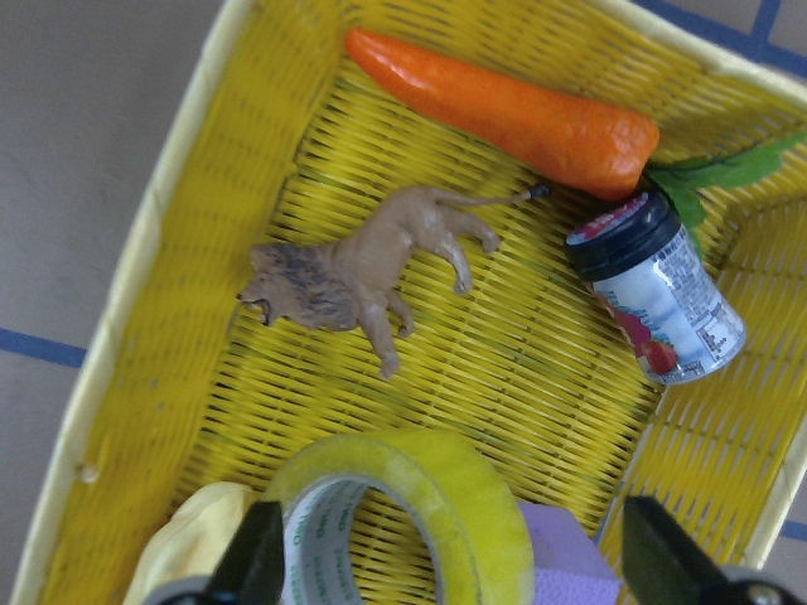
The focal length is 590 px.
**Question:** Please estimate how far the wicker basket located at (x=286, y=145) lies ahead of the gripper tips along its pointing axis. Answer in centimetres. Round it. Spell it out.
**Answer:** Eleven centimetres

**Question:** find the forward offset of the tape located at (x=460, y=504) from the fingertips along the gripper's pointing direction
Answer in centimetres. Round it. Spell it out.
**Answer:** Four centimetres

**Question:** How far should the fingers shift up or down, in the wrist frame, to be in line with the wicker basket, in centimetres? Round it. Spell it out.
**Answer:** Up by twelve centimetres

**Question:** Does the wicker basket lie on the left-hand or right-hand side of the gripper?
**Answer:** Left

